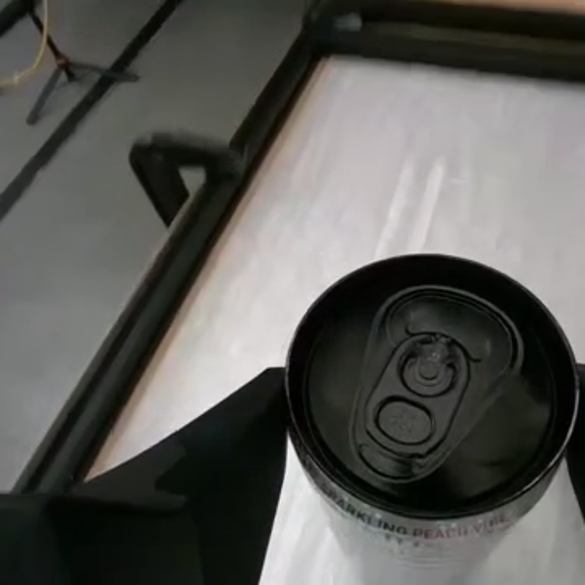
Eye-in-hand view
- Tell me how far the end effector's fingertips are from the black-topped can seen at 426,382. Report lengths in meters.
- 0.011m
